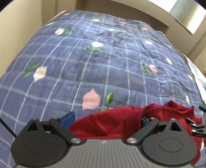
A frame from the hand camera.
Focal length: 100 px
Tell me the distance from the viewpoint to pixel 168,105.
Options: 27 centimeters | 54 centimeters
27 centimeters
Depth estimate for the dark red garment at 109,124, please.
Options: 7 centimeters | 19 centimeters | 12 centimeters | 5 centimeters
19 centimeters
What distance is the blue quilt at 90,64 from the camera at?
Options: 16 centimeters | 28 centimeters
28 centimeters
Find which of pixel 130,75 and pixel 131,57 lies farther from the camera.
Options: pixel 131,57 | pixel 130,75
pixel 131,57
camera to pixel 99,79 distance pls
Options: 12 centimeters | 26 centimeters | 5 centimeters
26 centimeters
